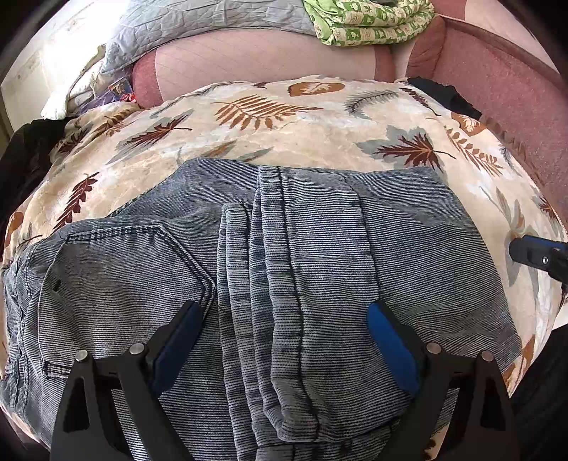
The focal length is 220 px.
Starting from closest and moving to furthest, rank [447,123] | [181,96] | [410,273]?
1. [410,273]
2. [447,123]
3. [181,96]

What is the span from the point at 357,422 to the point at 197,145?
298 millimetres

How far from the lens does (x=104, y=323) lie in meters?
0.092

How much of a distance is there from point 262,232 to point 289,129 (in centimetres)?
17.6

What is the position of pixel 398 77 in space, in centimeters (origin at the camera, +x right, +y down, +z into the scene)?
(38.3, -55.4, 49.6)

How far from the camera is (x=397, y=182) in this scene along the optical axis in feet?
0.505

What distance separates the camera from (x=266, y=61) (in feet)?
1.380

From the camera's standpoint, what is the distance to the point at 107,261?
0.384 feet

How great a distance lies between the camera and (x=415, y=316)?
103 mm

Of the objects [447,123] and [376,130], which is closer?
[376,130]

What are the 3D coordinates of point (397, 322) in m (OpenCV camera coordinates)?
(0.052, 0.036, 0.086)

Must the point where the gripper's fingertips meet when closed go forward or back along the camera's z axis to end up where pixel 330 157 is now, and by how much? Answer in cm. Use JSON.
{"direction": "forward", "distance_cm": 7.8}

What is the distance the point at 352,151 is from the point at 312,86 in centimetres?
28.6

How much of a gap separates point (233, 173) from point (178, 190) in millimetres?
49

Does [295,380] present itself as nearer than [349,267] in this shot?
Yes

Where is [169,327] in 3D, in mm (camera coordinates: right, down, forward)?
(-49, 36, 81)

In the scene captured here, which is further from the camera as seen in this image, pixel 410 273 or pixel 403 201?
pixel 403 201

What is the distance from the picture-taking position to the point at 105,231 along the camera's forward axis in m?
0.124

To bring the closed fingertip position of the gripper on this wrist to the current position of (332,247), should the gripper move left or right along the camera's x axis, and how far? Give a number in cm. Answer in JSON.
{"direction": "right", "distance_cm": 2.9}

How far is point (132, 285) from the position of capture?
4.44 inches

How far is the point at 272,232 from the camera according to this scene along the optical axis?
12.8 cm

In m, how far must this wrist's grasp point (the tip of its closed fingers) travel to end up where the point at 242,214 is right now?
0.059

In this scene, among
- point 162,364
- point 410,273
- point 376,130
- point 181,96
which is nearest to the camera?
point 162,364

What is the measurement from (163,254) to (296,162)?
0.487 feet

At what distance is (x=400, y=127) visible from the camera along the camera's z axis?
0.858 feet

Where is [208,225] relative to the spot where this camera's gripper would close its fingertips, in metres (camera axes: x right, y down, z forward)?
(-0.051, -0.048, 0.014)

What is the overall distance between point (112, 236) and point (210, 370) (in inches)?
4.57
